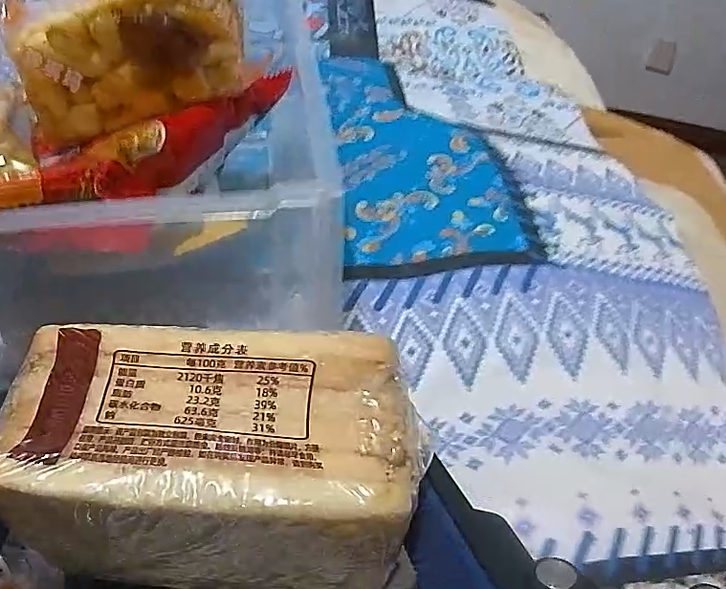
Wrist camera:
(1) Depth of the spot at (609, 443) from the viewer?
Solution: 16.0 cm
